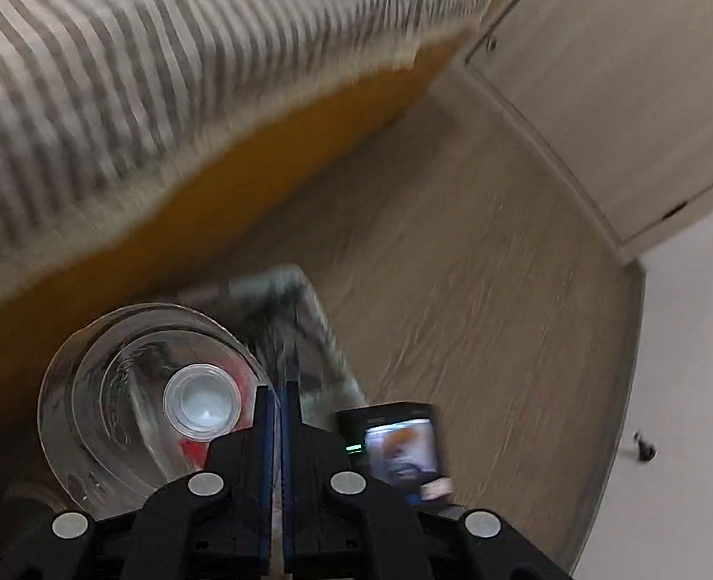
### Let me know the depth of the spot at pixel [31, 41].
around 4.8 inches

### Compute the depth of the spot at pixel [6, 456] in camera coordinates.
around 15.5 inches

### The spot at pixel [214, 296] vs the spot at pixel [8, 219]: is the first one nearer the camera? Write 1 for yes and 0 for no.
0

